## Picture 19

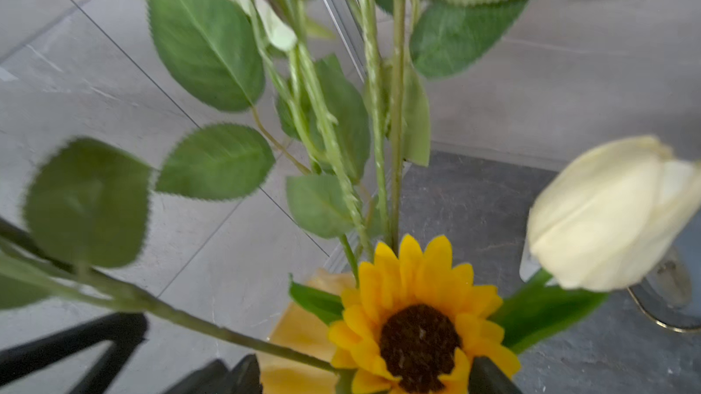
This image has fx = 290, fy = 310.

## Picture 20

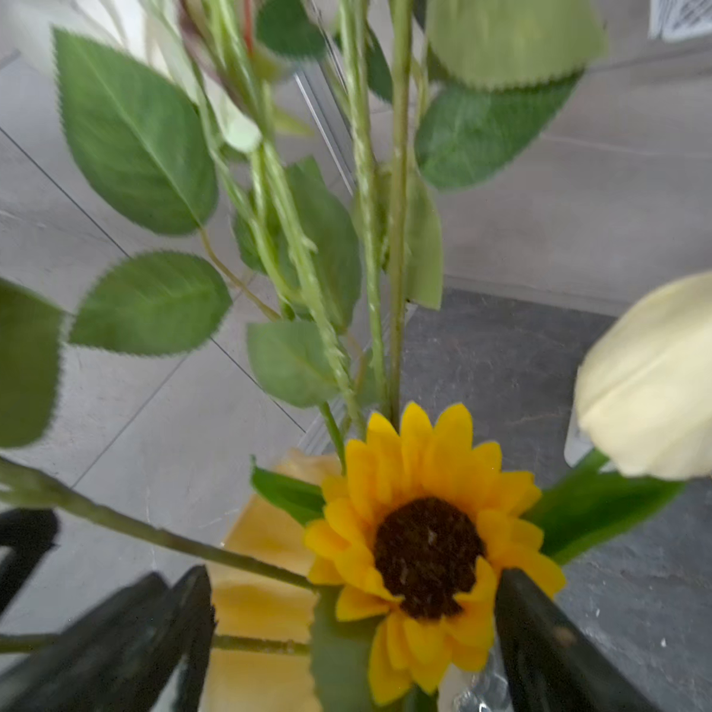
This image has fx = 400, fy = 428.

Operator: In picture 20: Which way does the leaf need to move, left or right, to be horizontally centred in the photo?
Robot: right
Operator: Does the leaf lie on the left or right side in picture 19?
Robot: left
